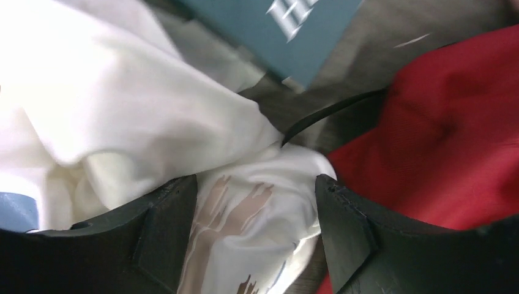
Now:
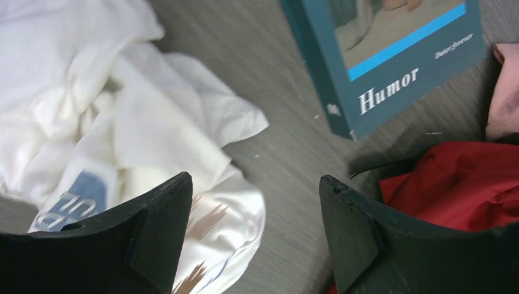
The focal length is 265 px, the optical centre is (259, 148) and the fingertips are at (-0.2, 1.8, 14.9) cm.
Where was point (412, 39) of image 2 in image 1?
out of view
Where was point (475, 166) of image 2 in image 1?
[485, 87]
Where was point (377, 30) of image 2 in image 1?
out of view
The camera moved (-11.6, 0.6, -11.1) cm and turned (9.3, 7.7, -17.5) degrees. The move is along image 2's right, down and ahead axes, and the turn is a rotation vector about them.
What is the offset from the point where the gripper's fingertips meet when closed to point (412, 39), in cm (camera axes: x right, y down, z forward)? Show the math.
Match in image 1: out of view, so can't triangulate
Estimated depth ≈ 23.7 cm
Right of the camera ≈ 13.9 cm
Down from the camera ≈ -9.9 cm
From the fingertips = (right, down, depth) − fingertips = (13.9, -9.9, 23.7) − (-0.2, 1.8, 14.9) = (14.1, -11.7, 8.8) cm
Would the fingertips close on that exact spot? no
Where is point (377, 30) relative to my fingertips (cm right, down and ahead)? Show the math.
Match in image 1: out of view, so can't triangulate
Estimated depth ≈ 22.4 cm
Right of the camera ≈ 10.1 cm
Down from the camera ≈ -10.1 cm
From the fingertips = (right, down, depth) − fingertips = (10.1, -10.1, 22.4) − (-0.2, 1.8, 14.9) = (10.3, -11.9, 7.5) cm
Would the fingertips close on that exact spot? no
